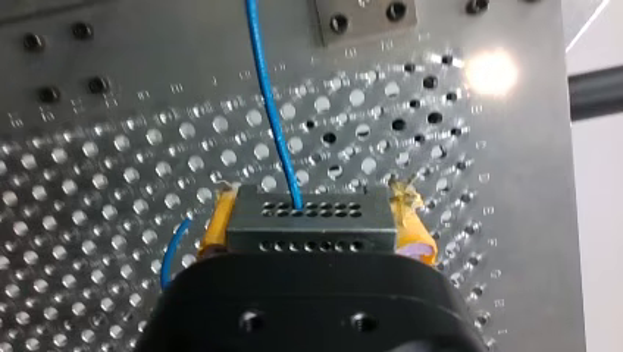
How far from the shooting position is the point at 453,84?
9.63 inches

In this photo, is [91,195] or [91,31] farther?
[91,195]

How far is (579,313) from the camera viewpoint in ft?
0.887

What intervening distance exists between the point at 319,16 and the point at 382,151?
0.083 metres

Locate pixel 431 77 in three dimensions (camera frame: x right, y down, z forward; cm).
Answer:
(6.7, -5.8, 24.5)

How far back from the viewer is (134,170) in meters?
0.266

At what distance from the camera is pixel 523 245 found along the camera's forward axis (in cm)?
26.3

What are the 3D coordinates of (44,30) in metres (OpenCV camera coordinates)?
(-0.151, -0.086, 0.250)

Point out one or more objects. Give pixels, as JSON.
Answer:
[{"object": "grey connector", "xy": [307, 220]}, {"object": "blue cable", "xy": [268, 94]}]

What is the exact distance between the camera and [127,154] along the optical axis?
10.40 inches

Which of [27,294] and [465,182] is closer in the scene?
[465,182]

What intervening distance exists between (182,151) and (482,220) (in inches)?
7.18

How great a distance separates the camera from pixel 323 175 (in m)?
0.260

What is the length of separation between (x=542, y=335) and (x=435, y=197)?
0.371 ft

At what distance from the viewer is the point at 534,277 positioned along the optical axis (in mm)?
267

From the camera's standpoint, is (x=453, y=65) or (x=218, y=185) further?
(x=218, y=185)

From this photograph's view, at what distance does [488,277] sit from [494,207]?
45mm

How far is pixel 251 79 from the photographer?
250 mm
